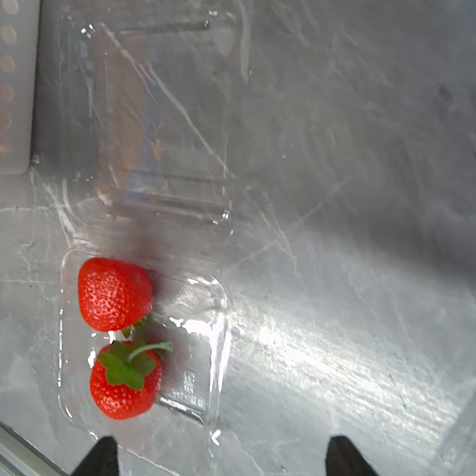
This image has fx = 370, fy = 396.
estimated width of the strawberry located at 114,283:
38 mm.
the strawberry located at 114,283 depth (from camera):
186 mm.
